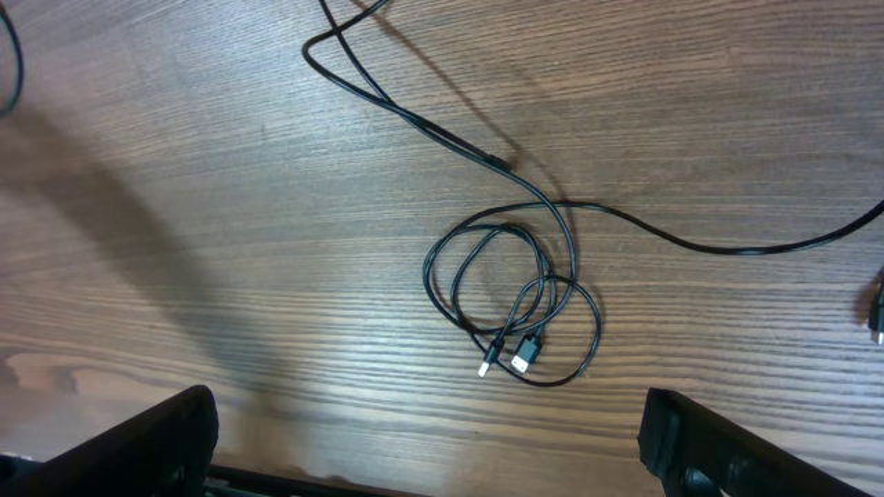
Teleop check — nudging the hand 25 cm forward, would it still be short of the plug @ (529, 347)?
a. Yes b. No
b
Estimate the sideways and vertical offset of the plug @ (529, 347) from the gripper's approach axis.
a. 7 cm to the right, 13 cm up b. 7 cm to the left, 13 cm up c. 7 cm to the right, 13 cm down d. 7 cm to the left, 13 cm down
c
